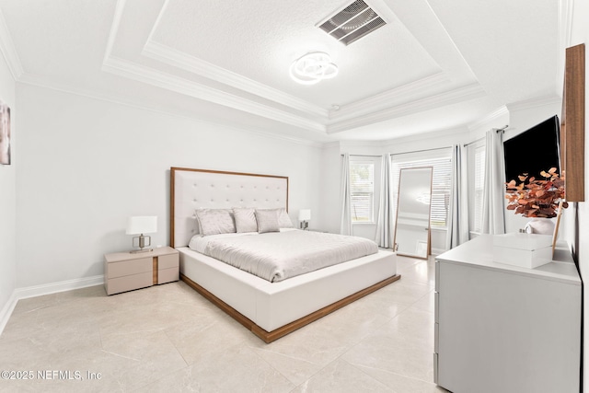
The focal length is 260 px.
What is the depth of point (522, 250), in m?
1.441
